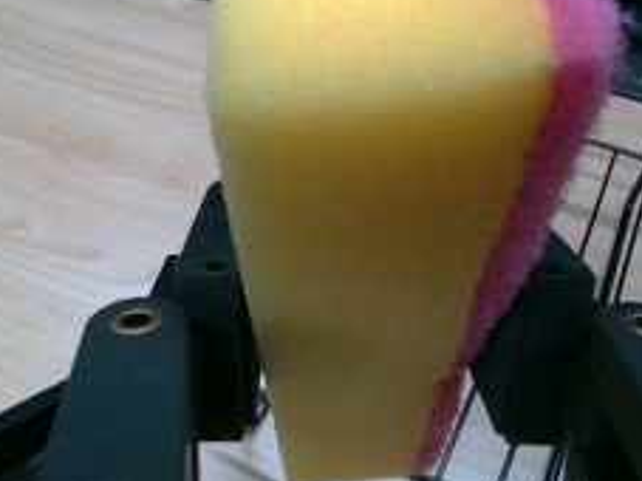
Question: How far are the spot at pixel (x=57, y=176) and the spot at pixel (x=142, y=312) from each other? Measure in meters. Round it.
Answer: I get 0.29 meters.

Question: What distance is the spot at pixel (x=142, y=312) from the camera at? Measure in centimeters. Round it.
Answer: Close to 7 centimeters.

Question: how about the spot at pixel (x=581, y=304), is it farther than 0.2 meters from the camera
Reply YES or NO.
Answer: NO

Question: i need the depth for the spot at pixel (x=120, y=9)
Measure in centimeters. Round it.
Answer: The spot at pixel (x=120, y=9) sits about 45 centimeters away.

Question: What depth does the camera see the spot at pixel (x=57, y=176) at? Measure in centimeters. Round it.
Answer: Somewhere near 33 centimeters.

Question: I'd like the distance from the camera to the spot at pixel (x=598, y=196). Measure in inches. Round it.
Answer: 13 inches, roughly.

